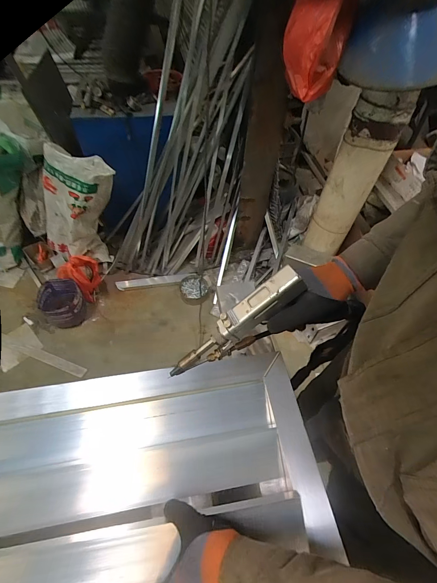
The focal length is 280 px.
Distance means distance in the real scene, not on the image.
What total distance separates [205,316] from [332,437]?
3.702 feet

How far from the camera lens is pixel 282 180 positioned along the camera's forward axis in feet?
5.367

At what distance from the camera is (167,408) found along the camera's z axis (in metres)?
0.514

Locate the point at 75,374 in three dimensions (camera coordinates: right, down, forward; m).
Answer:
(-0.679, 0.393, 1.339)

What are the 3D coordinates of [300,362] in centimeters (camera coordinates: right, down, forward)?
(32.1, 27.5, 109.8)

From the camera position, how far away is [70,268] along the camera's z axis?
4.430 feet

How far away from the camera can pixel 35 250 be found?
5.394ft

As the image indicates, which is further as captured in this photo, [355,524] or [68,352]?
[68,352]

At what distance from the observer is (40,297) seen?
4.680 feet

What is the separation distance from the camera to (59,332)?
1.445 meters

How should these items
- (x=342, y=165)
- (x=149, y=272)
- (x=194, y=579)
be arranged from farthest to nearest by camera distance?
(x=149, y=272) > (x=342, y=165) > (x=194, y=579)

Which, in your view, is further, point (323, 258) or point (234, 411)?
point (323, 258)

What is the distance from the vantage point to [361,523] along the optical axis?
487 mm

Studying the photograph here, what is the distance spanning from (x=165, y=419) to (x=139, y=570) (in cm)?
19.3

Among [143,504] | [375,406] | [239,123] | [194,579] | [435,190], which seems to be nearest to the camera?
[435,190]

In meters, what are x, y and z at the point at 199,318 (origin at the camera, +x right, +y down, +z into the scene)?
(-0.105, 0.150, 1.565)

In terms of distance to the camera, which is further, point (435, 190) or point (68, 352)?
point (68, 352)

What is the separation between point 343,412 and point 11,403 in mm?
539

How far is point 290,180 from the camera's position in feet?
5.437

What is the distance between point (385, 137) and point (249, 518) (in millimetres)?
1273

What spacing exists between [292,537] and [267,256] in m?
1.510

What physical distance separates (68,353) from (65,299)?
0.292 metres

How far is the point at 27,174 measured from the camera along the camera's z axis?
150.8cm
